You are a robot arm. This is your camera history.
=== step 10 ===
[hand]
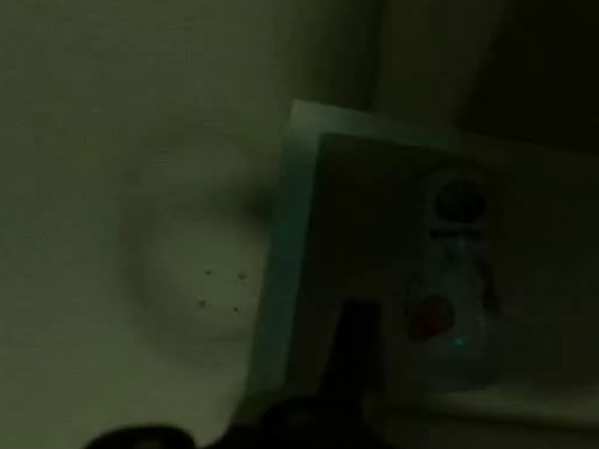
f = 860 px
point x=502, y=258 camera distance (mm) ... 451
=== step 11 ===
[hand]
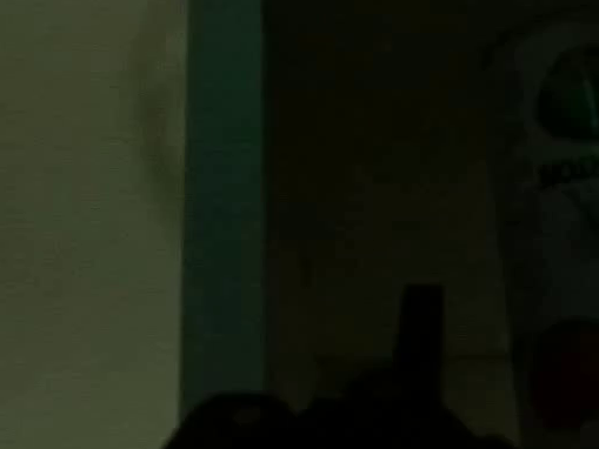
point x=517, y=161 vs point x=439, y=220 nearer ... point x=517, y=161
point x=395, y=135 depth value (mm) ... 219
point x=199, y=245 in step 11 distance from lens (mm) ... 147
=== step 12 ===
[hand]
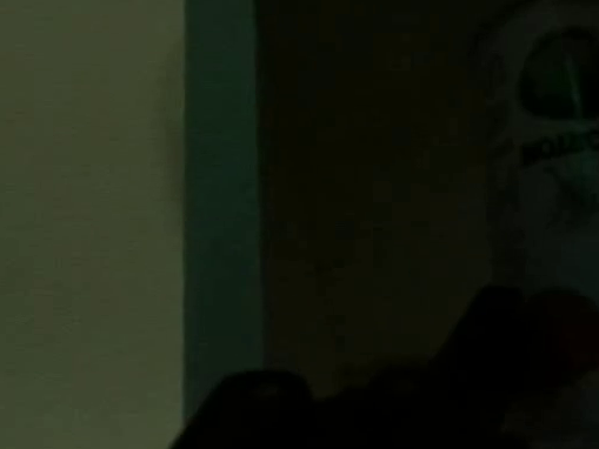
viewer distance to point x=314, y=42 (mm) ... 189
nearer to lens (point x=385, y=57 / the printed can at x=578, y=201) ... printed can at x=578, y=201
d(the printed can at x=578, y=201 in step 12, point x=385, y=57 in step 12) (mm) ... 59
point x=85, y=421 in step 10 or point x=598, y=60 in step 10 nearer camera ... point x=598, y=60 in step 10
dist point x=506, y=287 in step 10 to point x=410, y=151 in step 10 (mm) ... 149
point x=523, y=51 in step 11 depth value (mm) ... 169
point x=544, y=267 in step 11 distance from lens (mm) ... 156
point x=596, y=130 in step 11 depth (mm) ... 159
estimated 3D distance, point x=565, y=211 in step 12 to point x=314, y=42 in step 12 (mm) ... 67
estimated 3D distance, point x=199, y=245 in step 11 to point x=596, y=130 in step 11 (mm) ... 77
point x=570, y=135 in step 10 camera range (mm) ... 364
